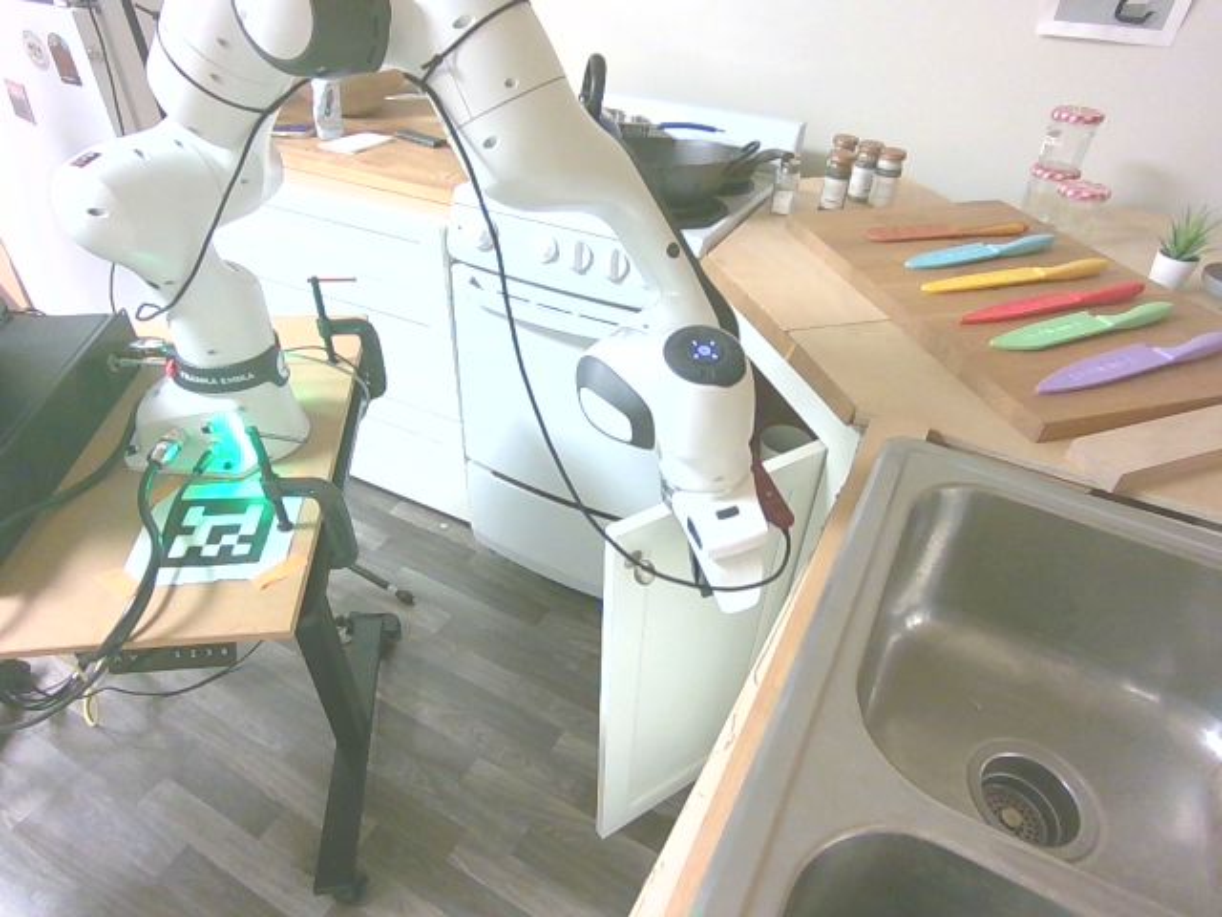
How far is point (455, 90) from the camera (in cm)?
57.9
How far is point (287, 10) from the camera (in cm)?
53.5
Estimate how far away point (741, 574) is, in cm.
69.0
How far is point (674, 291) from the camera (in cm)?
72.4
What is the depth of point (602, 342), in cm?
69.6
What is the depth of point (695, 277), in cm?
72.0
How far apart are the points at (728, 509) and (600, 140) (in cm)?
33.8
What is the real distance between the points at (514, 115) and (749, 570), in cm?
43.2
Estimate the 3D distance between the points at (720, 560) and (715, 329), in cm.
20.9
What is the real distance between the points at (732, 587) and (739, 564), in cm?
2.4
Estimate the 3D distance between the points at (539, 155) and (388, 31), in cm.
13.9
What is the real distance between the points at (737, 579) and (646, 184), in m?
0.37
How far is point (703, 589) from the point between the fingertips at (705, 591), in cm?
2.5
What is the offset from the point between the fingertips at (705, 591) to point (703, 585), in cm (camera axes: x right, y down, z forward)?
-0.6, -1.2, -3.2
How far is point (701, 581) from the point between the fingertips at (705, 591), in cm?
4.6
